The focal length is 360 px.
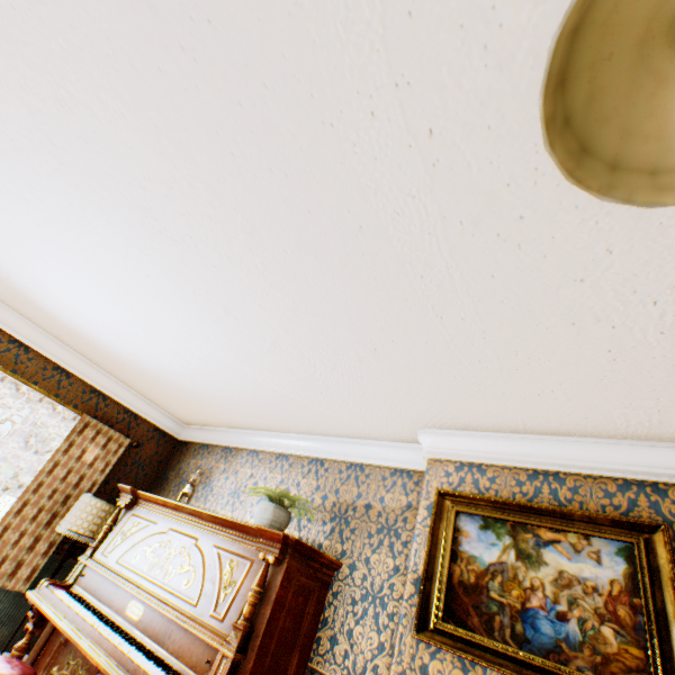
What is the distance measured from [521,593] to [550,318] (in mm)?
1771

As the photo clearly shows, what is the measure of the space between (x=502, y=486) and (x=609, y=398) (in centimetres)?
103

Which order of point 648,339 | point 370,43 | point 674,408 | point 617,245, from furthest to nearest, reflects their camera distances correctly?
point 674,408
point 648,339
point 617,245
point 370,43

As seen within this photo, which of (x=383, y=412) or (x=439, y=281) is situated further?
(x=383, y=412)

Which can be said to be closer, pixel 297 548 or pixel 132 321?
pixel 297 548

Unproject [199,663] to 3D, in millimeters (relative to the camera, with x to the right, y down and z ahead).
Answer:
(-947, 2237, 2421)

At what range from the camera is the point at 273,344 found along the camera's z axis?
2933 millimetres

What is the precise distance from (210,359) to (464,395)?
2365 millimetres

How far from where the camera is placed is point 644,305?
1632mm

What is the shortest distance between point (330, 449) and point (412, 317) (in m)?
2.48

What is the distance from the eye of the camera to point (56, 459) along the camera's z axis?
14.4 feet

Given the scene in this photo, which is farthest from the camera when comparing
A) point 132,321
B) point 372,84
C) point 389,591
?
point 132,321

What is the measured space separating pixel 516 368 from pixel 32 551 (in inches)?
217

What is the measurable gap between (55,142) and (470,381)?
2.86 m

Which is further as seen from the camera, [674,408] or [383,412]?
[383,412]

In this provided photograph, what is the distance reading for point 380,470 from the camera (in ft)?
12.1

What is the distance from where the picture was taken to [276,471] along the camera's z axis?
4381mm

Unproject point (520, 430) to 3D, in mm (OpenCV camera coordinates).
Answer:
(1407, 718, 2769)

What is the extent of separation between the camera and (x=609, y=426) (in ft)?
7.85

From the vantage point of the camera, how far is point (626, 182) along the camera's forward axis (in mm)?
734

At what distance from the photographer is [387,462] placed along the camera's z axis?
3676mm

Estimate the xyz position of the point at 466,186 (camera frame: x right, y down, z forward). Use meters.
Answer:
(0.52, -0.61, 1.47)

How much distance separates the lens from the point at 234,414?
4632mm
